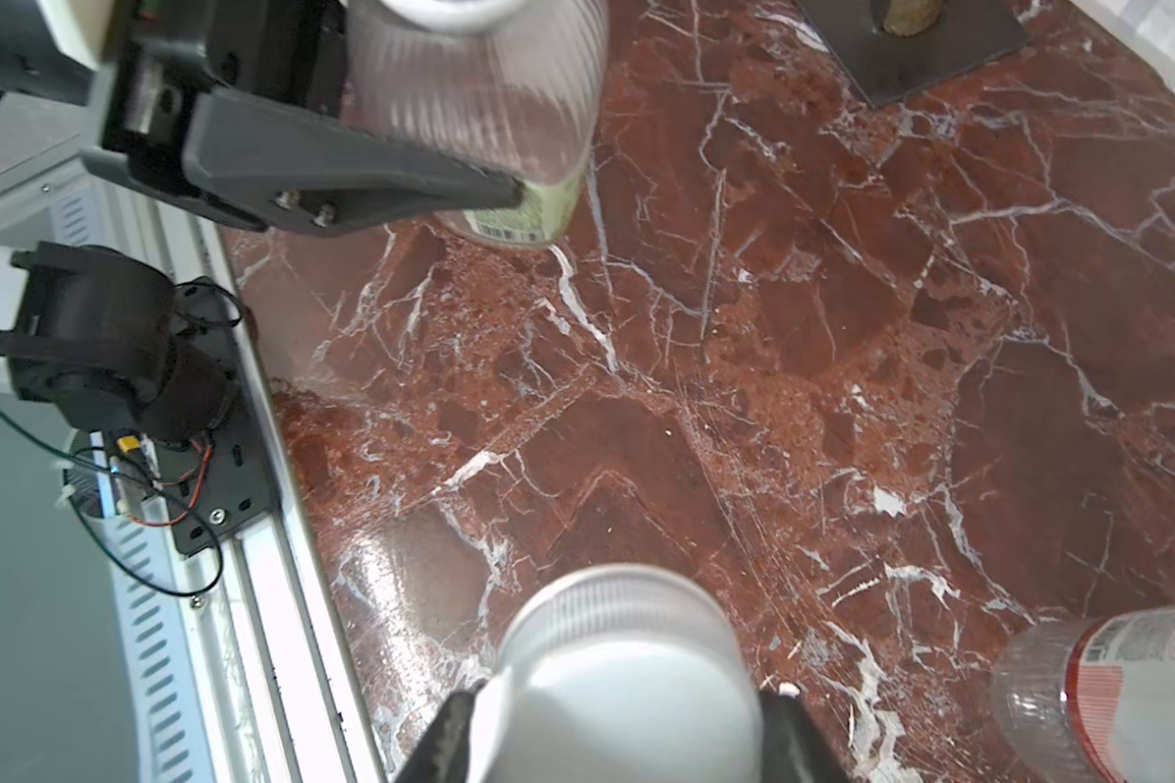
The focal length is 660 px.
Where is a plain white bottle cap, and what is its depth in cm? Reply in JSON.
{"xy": [621, 776], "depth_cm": 8.2}
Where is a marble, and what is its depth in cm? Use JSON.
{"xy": [962, 363], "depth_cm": 44.0}
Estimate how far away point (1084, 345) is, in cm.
43.5
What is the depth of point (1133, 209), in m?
0.468
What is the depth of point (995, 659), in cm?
37.3
